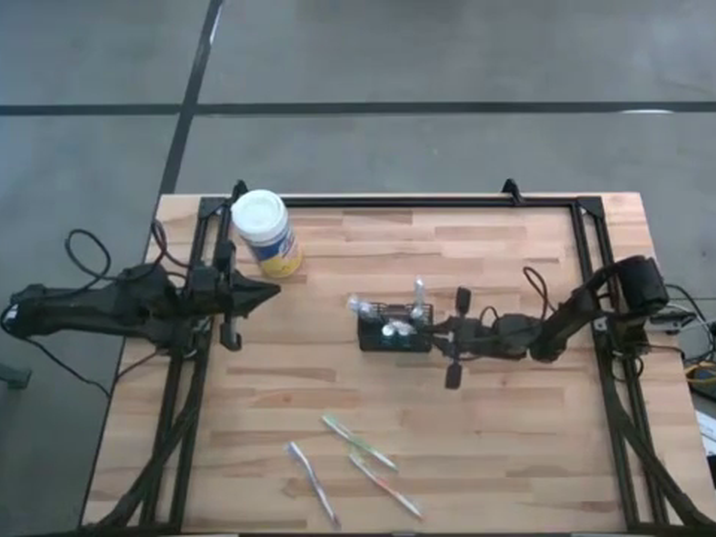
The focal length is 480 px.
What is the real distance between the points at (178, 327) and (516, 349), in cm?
63.9
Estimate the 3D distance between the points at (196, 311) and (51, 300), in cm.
24.6
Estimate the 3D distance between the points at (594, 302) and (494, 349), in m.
0.221
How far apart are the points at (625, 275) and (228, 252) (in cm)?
62.8
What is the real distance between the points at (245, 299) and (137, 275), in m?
0.162
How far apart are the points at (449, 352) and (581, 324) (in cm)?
24.3
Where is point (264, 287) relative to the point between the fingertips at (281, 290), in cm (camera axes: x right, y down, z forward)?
-2.6, -0.5, -0.9
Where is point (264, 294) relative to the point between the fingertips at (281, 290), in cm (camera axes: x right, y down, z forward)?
-2.4, 0.7, -1.4
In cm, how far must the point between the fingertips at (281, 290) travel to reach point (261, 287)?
3.2
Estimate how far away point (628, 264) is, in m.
0.696
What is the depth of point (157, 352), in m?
0.931
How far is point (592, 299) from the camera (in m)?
0.733
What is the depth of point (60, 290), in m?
0.794
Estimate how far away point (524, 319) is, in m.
0.829
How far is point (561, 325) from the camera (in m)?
0.797
